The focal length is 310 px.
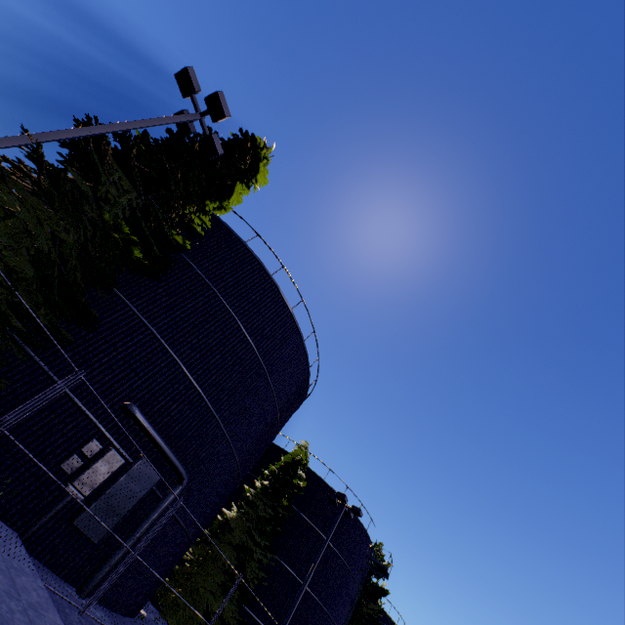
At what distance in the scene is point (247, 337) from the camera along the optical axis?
14.2 meters

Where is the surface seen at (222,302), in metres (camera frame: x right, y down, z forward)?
(-3.96, -0.45, 13.69)

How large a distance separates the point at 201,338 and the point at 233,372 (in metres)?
2.08

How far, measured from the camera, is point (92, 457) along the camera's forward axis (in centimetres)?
957

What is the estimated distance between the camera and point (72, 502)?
910cm

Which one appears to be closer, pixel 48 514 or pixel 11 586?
pixel 11 586

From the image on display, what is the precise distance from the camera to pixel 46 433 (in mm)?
8984

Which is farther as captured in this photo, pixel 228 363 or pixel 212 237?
pixel 212 237

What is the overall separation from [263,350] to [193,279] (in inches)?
175

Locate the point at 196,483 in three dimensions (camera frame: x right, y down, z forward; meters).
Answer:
(-4.61, 6.83, 12.46)

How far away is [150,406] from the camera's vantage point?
10938 mm

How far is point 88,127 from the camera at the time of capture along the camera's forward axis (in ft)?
25.0

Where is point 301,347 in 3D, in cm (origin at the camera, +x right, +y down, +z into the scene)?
(-62, 190, 1714)

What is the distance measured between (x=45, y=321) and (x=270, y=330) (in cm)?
881

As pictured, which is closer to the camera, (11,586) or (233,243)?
(11,586)

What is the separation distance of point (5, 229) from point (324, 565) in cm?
2705

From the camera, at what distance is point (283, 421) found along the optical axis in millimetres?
18188

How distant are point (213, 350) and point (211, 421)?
2866mm

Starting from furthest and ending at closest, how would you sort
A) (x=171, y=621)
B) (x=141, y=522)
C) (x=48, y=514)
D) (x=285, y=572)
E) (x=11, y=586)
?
(x=285, y=572) → (x=171, y=621) → (x=141, y=522) → (x=48, y=514) → (x=11, y=586)

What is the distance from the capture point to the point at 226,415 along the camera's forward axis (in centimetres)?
1323

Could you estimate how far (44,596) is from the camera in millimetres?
6418

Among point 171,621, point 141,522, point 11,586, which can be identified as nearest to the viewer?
point 11,586

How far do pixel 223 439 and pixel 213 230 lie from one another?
9.55 metres
